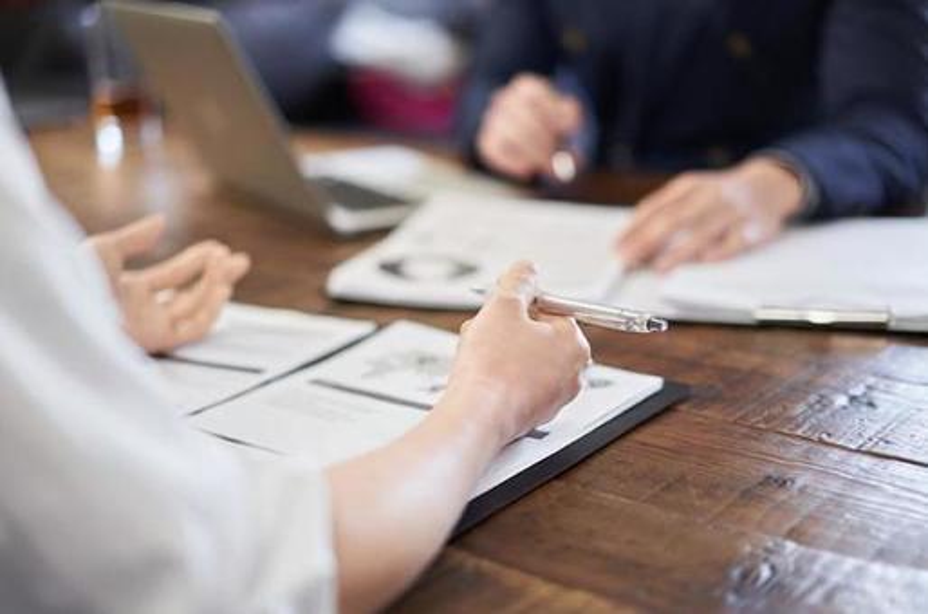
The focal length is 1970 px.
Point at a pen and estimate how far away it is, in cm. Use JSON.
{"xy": [596, 313], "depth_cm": 126.6}
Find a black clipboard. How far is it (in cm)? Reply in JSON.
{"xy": [567, 457], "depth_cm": 120.9}
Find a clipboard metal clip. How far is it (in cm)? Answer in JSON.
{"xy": [824, 316], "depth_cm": 146.1}
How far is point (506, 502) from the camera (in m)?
1.153
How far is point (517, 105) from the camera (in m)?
1.989
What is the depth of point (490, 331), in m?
1.189
